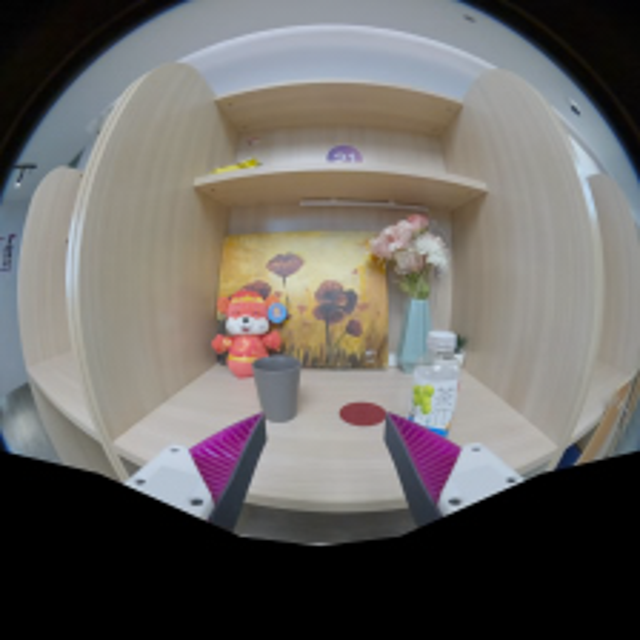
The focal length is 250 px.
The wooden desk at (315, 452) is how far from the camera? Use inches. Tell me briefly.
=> About 13.0 in.
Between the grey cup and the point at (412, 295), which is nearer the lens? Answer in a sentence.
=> It's the grey cup.
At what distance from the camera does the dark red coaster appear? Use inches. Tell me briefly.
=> Roughly 17.1 in.
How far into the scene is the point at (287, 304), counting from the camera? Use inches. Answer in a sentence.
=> I'd estimate 27.6 in.
